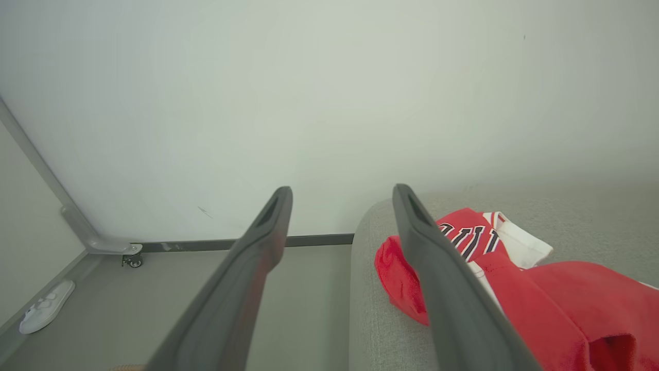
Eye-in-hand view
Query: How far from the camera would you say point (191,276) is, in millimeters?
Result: 798 mm.
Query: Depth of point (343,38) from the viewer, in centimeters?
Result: 49.9 cm.
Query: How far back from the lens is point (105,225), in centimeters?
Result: 84.4 cm.
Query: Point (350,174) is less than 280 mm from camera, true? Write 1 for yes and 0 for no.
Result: 0
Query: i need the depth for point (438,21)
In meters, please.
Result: 0.469 m.
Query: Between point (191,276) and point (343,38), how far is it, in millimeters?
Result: 795 mm.
